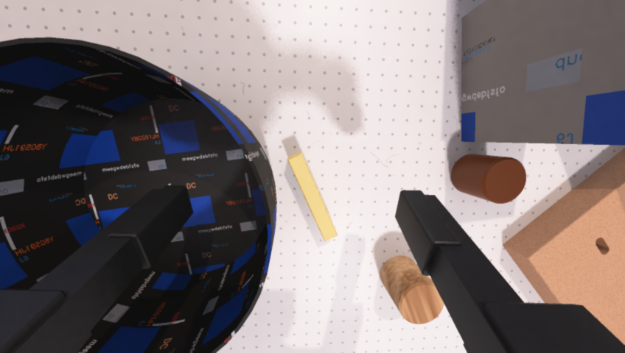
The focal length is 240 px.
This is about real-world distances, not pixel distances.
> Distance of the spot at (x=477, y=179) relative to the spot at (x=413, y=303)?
9.0 centimetres.
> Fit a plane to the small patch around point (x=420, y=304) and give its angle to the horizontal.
0 deg.
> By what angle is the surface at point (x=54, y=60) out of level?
89 deg.
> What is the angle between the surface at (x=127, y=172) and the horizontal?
0 deg.
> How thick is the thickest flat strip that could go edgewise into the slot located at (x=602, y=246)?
0.7 centimetres.
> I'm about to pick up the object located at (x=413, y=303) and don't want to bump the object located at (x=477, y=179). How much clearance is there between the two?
6.4 centimetres.
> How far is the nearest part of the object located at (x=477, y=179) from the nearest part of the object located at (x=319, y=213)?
9.5 centimetres.
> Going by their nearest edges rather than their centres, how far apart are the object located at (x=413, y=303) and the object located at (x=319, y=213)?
5.2 centimetres.
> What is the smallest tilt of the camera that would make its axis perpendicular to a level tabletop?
10 deg.
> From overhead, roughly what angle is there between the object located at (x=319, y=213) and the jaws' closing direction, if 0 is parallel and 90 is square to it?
66 deg.
